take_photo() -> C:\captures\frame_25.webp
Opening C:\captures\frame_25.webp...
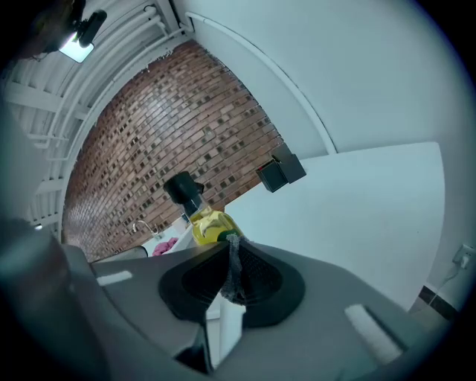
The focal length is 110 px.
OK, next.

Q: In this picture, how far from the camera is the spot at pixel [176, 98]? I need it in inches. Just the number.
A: 28.4
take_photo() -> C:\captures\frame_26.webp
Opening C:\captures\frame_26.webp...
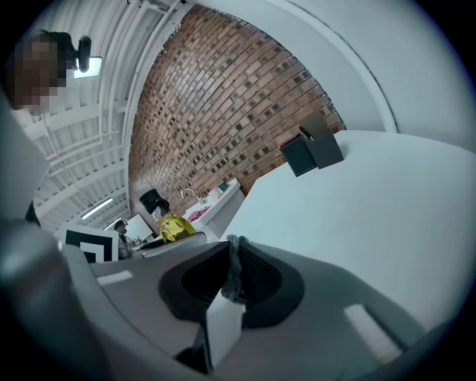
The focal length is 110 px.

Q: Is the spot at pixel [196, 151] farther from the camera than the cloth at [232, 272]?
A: yes
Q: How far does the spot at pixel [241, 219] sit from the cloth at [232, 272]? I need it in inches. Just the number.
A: 11.1
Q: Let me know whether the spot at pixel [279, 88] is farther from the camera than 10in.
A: yes
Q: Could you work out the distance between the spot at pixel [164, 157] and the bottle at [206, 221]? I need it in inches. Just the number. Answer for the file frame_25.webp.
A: 35.2
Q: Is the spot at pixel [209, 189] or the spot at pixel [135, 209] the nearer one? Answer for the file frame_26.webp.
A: spot at pixel [209, 189]
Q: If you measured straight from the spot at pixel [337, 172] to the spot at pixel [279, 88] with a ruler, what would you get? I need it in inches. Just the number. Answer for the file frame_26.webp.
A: 23.9
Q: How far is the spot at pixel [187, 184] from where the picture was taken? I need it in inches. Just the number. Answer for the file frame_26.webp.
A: 48.4
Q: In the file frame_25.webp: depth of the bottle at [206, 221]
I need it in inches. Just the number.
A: 4.5
